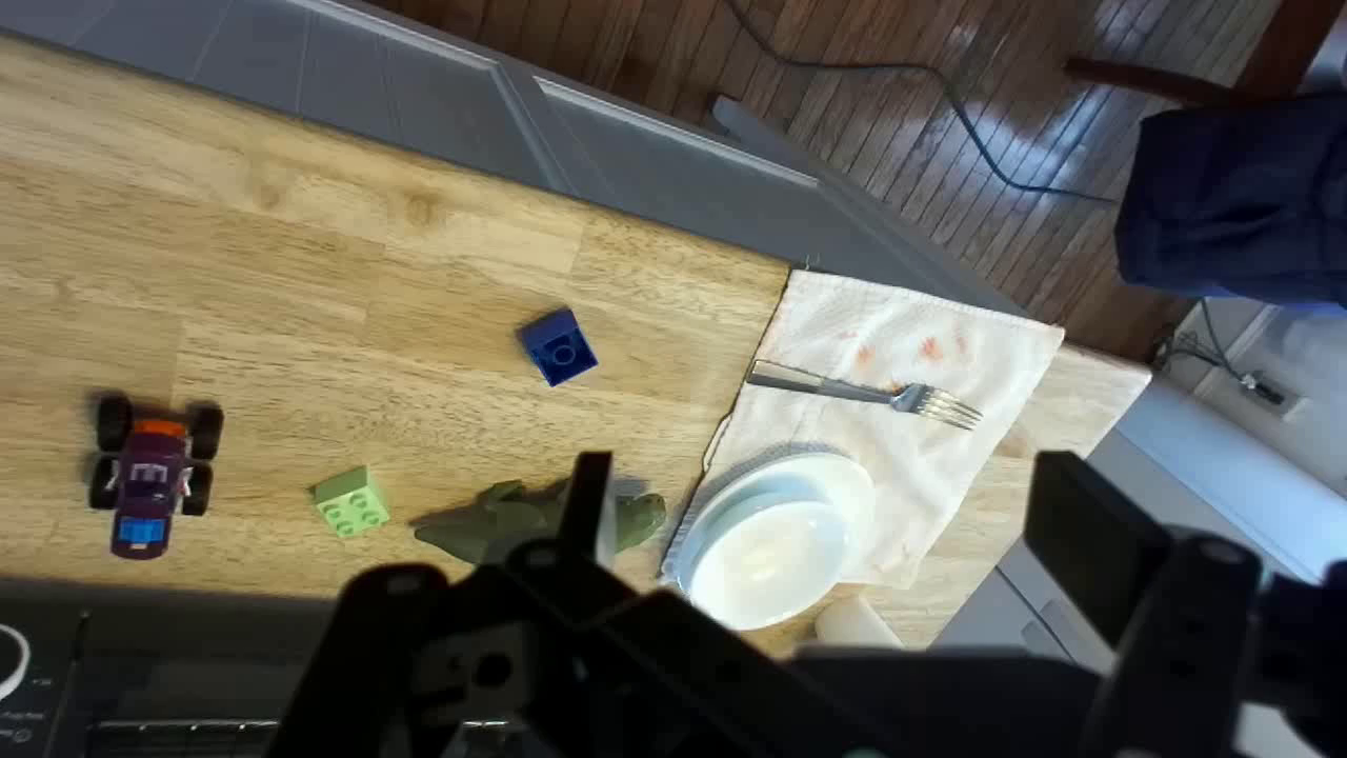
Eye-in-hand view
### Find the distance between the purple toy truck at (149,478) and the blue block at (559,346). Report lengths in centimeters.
21.7 cm.

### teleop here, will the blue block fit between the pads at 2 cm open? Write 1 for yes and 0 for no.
0

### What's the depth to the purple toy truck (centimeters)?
39.1 cm.

